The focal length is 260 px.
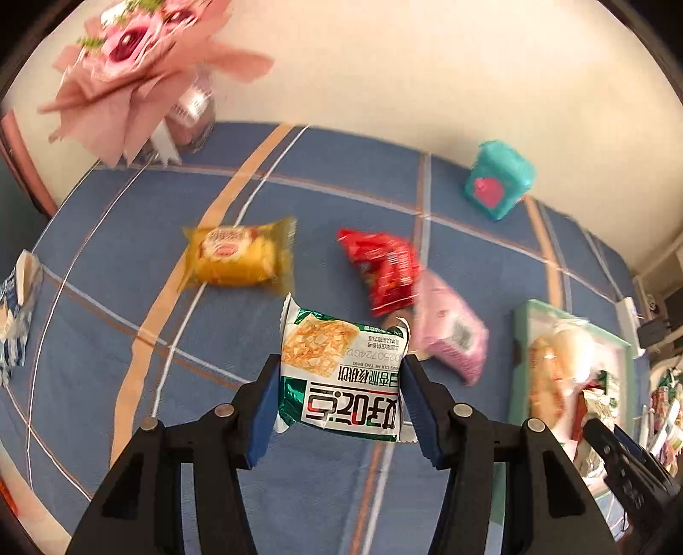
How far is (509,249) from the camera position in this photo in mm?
284

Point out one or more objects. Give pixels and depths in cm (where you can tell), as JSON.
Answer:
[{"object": "yellow cake packet", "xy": [237, 256], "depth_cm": 19.5}, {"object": "pink packet", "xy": [453, 333], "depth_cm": 16.3}, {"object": "red packet", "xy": [384, 267], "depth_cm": 20.3}, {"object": "green-and-white cracker packet", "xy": [342, 372], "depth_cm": 10.5}, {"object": "blue-and-white packet", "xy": [13, 316]}, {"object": "pink flower bouquet", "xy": [141, 68]}]

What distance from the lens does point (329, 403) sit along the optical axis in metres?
0.10

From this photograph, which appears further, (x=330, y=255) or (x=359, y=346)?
(x=330, y=255)

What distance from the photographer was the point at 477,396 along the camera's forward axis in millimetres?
203

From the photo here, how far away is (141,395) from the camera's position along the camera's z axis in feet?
0.56

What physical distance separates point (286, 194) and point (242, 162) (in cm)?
9.9

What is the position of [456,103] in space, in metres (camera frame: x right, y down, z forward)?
(0.167, -0.273, 0.276)

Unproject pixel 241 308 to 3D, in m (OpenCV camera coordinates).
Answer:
(-0.086, 0.013, 0.219)

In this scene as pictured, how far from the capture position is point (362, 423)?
9.9 cm

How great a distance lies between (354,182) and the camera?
0.30 meters

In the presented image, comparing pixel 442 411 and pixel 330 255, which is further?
pixel 330 255

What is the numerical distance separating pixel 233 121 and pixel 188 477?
19.94 inches

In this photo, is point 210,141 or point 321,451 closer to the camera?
point 321,451

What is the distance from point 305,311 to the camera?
11.8cm

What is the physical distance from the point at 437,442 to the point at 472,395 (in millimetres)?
173

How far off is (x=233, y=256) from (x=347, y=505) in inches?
8.56

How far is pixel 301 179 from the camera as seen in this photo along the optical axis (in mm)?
296
